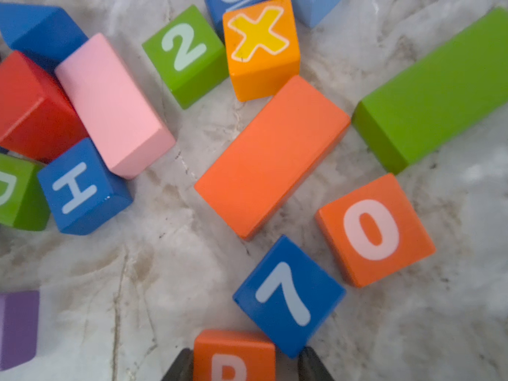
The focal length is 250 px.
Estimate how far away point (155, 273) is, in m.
0.111
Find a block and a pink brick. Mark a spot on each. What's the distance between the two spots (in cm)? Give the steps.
Block: pixel (479, 69), depth ≈ 8.8 cm
Pink brick: pixel (130, 134), depth ≈ 10.6 cm
Gap across the image ≈ 13.3 cm
Depth gap = 10.6 - 8.8 = 1.8 cm
Total distance = √(gap across the image² + depth gap²) = √(13.3² + 1.8²) = 13.4 cm
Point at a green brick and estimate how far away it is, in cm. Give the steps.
Pixel: (201, 71)
Opposite edges: (161, 77), (217, 35)
Apparent size = √((217 - 161)² + (77 - 35)²) = 70 px
True size ≈ 2.9 cm
Depth = focal length × true size / apparent size = 250 × 2.9 / 70 = 10.4 cm
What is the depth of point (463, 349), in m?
0.090
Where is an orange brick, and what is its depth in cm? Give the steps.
Pixel: (378, 239)
Opposite edges: (334, 252), (414, 211)
Apparent size = √((414 - 334)² + (252 - 211)²) = 90 px
True size ≈ 3.0 cm
Depth = focal length × true size / apparent size = 250 × 3.0 / 90 = 8.3 cm
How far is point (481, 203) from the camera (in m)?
0.095
